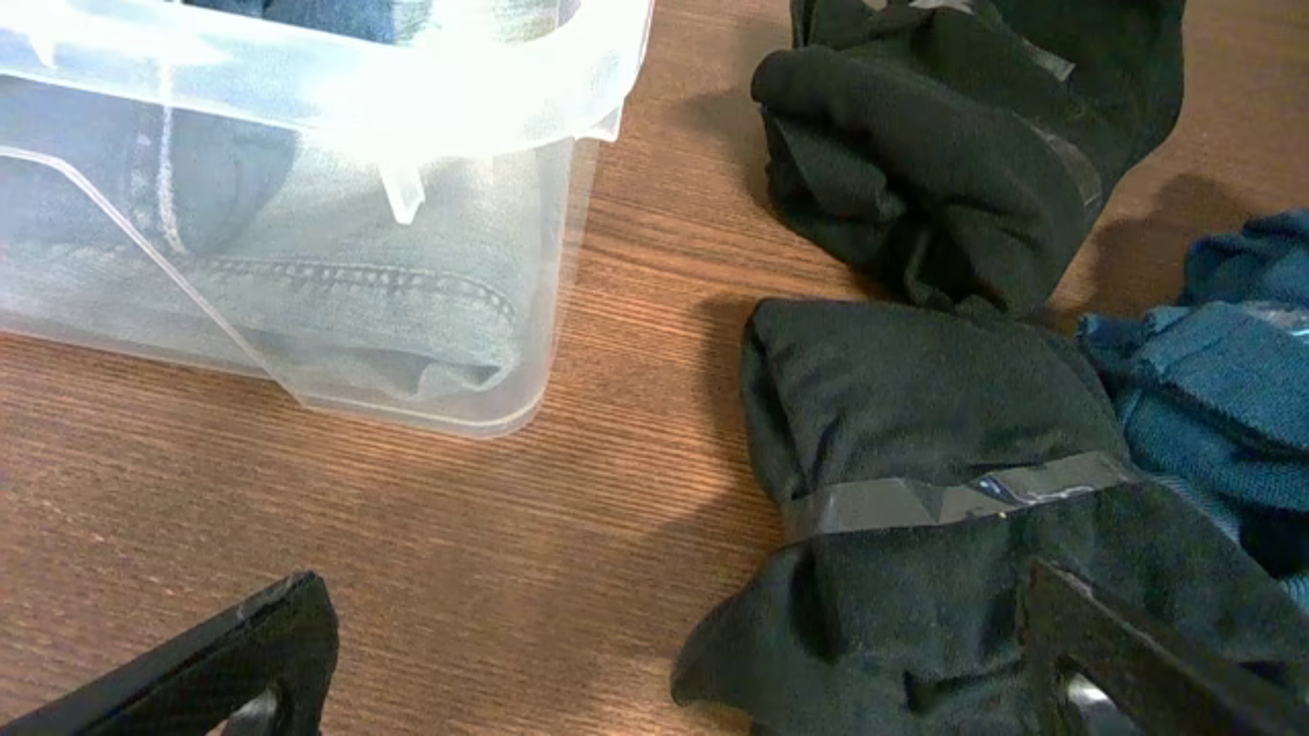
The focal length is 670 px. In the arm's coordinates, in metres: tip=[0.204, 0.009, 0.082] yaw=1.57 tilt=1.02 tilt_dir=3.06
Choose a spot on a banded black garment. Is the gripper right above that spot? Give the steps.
Banded black garment: at (921, 409)
Where the gripper would land: (600, 695)
Gap right in the picture ≈ 0.086 m
Gap up in the picture ≈ 0.071 m
Picture right, in the arm's axes = (cos(yaw), sin(yaw)) = (cos(1.57), sin(1.57)) = (0.001, 1.000)
Picture up, in the arm's axes = (-sin(yaw), cos(yaw)) = (-1.000, 0.001)
Move = gap right × picture right + gap up × picture up = 0.086 × (0.001, 1.000) + 0.071 × (-1.000, 0.001) = (-0.071, 0.086) m
Target = tip + move = (0.204, 0.009) + (-0.071, 0.086) = (0.133, 0.095) m
Length of the move = √((-0.071)² + 0.086²) = 0.112 m
Lined up (within 0.02 m)? 0.112 ≥ 0.02, so no
